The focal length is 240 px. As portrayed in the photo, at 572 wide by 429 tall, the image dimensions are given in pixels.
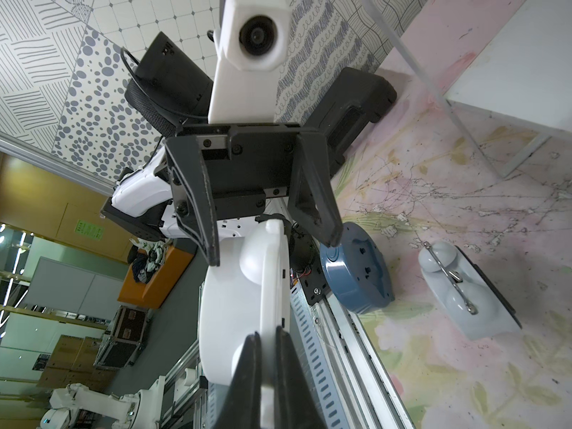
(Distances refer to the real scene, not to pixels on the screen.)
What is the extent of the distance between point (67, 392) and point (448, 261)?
1022mm

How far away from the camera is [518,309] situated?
28.3cm

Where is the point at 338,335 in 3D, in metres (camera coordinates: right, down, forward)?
(0.090, 0.197, 0.434)

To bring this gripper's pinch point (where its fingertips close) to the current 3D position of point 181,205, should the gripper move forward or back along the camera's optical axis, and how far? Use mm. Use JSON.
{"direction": "forward", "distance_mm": 67}

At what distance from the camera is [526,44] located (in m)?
0.212

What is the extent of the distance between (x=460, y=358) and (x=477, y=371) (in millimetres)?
17

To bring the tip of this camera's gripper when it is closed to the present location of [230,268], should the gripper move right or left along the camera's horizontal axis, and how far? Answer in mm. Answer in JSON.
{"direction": "left", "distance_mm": 20}

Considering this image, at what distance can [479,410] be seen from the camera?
27.7 cm

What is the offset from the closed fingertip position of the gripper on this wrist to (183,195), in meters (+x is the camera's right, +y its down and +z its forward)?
(-0.063, -0.061, 0.064)

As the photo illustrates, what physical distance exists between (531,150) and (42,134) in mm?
944

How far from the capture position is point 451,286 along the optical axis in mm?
251

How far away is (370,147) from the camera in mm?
540

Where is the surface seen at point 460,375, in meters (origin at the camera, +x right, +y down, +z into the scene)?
(0.198, 0.171, 0.298)

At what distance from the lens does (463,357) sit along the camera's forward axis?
30.2 centimetres

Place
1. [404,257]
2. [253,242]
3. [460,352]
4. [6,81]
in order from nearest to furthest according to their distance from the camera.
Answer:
[253,242] < [460,352] < [404,257] < [6,81]

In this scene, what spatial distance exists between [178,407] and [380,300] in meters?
0.738

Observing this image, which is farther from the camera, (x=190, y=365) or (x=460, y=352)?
(x=190, y=365)

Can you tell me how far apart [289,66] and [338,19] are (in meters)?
0.147

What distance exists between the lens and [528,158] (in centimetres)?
32.5

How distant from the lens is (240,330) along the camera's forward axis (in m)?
0.109

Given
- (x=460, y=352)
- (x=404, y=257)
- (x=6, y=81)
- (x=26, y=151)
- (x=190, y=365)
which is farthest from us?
(x=190, y=365)

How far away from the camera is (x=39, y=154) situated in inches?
21.89

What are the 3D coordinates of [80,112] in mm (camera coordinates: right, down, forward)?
(-503, -233, 537)

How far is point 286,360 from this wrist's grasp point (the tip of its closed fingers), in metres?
0.020

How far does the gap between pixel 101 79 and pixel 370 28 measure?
661mm

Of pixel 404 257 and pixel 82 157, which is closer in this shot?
pixel 404 257

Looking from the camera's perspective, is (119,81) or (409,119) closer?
(409,119)
